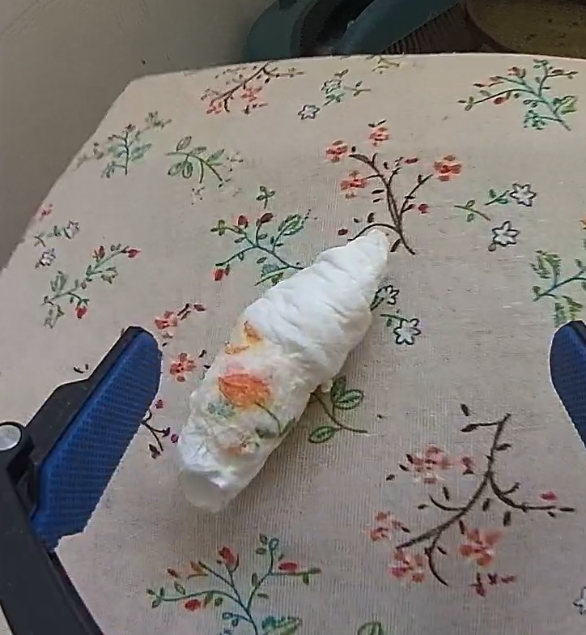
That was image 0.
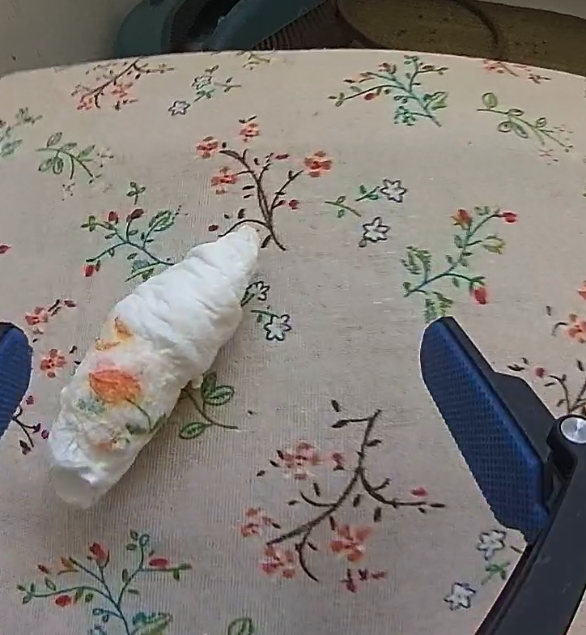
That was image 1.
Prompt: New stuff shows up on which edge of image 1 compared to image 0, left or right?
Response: right

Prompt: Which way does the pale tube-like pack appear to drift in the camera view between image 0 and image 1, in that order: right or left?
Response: left

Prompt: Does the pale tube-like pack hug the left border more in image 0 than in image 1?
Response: no

